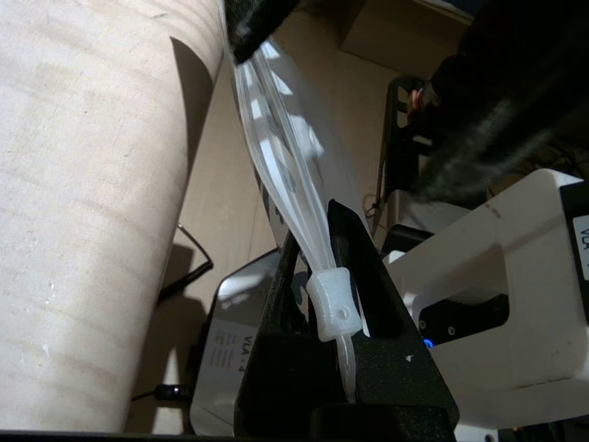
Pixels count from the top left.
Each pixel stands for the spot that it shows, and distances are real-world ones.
Straight-line distance, point column 41, row 410 to point column 315, row 57: 142.4 cm.
The camera sees point column 315, row 57 at a depth of 141.7 cm.
From the camera's viewpoint, the closer of point column 144, row 56 and point column 6, row 319 is point column 6, row 319.
Measured in 3D, the distance from point column 6, row 319 to point column 29, row 132 is 9.9 cm.
Point column 542, row 416 lies at roughly 33.8 cm from the camera.
The z-distance from the camera to point column 41, row 410 is 16.9 cm.
